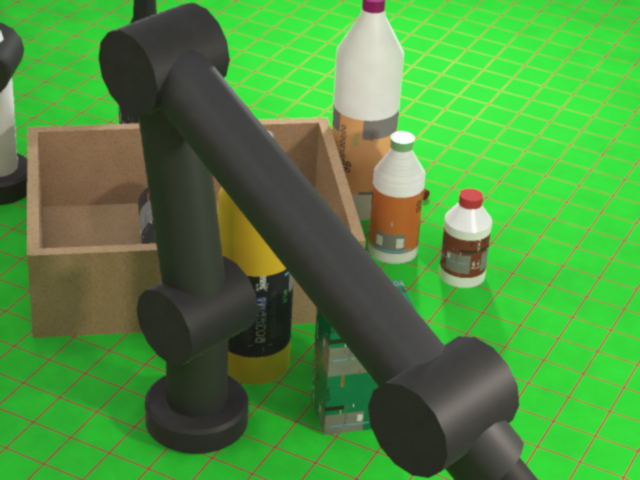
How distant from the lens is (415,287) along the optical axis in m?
2.055

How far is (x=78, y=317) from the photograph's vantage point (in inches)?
75.72

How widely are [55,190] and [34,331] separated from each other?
28.8cm

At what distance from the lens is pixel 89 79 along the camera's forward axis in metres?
2.475

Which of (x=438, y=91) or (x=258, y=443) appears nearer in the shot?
(x=258, y=443)

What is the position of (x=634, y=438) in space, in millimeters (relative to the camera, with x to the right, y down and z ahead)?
(359, 226, 1828)

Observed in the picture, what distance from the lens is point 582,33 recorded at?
8.831 feet

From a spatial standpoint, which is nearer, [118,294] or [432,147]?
[118,294]

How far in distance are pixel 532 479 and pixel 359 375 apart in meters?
0.411

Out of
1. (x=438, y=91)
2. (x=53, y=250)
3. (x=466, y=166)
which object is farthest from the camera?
(x=438, y=91)

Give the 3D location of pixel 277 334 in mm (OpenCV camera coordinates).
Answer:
(-49, 109, 1848)

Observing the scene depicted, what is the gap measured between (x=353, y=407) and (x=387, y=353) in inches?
16.97

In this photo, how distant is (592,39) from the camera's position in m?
2.675

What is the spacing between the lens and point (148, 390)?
1808 millimetres

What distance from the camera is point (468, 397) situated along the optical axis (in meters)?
1.334

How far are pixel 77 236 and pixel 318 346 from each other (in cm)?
46.7

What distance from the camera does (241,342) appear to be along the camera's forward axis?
6.050 ft

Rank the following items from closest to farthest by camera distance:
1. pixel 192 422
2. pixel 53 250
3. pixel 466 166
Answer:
pixel 192 422
pixel 53 250
pixel 466 166

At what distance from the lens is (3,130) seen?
2.128 m

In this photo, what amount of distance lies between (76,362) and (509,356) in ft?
1.706

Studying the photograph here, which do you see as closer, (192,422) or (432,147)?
(192,422)

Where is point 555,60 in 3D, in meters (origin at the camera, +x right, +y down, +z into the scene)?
(0.383, -0.292, 2.604)

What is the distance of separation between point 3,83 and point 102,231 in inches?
9.13
